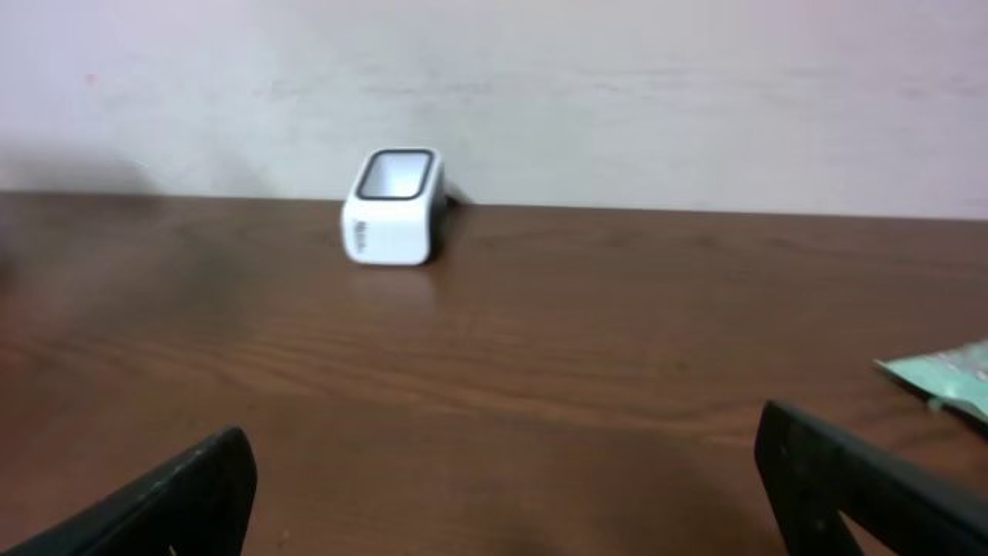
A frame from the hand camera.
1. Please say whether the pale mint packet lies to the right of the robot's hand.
yes
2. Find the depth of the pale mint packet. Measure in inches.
The distance from the camera to the pale mint packet is 12.3 in.
